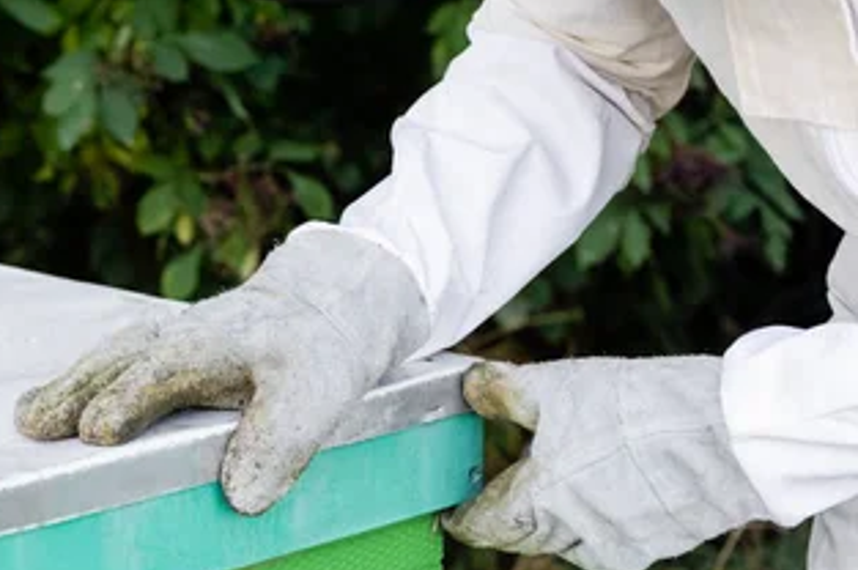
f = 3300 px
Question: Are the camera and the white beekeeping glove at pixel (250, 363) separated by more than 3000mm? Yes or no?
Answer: no

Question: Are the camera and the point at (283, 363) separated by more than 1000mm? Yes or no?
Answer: yes

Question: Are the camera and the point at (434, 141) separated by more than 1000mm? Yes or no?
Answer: yes

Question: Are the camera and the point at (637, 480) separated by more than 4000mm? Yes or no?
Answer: no

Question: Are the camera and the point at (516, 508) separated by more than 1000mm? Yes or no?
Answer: yes

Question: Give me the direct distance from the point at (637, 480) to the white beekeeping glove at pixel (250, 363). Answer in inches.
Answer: 9.2in

